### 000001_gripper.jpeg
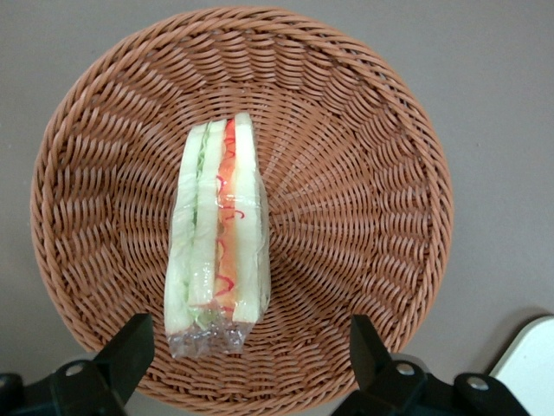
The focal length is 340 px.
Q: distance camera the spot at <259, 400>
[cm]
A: Its depth is about 25.9 cm.
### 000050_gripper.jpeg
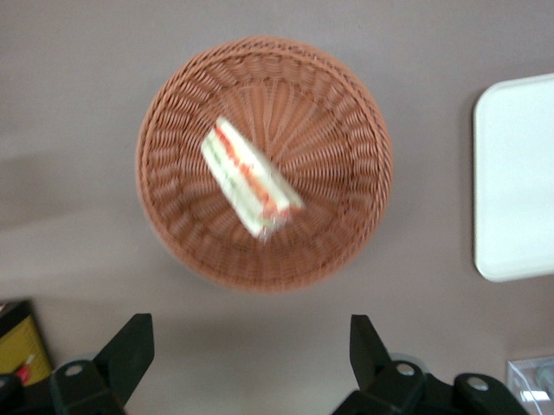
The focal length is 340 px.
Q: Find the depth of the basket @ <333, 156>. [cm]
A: Somewhere near 41.9 cm.
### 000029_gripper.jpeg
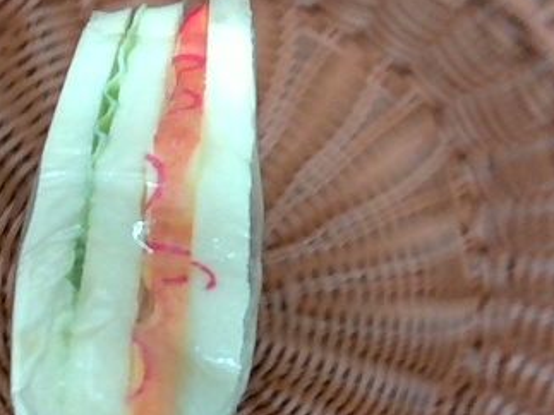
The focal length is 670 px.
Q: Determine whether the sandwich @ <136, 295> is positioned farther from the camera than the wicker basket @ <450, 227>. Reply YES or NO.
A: NO.
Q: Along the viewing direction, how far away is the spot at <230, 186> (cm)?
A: It's about 14.7 cm away.
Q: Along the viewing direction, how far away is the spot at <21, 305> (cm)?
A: About 13.4 cm.
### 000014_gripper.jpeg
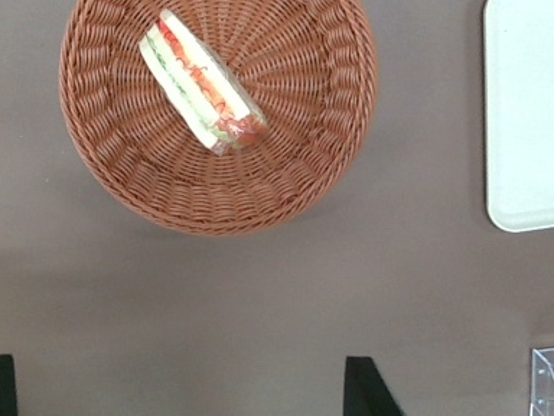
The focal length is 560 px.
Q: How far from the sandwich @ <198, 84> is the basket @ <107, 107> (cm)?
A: Estimated: 12.9 cm.
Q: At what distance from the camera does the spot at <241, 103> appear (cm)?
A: About 45.0 cm.
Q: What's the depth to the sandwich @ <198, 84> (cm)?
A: 46.3 cm from the camera.
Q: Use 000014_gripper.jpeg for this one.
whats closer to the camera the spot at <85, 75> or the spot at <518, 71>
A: Closer: the spot at <85, 75>
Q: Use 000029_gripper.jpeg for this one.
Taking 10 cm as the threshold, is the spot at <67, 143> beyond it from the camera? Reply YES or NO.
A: YES.
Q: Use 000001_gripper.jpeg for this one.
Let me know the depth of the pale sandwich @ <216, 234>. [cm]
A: It's roughly 18.4 cm from the lens.
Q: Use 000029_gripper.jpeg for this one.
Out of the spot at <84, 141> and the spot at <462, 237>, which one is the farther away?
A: The spot at <462, 237>.
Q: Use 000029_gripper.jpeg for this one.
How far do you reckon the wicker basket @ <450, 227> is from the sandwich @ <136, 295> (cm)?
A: Roughly 13.7 cm.
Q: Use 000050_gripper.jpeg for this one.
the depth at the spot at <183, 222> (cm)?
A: Somewhere near 42.5 cm.
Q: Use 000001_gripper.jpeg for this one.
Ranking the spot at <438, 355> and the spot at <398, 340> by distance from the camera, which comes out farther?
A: Looks like the spot at <438, 355>.
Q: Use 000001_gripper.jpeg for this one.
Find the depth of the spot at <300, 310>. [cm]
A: About 29.0 cm.
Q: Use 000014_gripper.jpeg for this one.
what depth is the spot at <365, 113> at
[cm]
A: 52.8 cm.
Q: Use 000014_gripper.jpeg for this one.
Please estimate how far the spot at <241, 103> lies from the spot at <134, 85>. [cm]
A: About 15.0 cm apart.
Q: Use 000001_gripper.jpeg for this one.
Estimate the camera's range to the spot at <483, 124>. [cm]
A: I'd estimate 28.1 cm.
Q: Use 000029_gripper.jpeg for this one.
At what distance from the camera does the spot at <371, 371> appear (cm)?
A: The depth is 24.6 cm.
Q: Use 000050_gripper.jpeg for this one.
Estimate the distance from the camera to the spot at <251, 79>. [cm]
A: Its depth is about 39.1 cm.
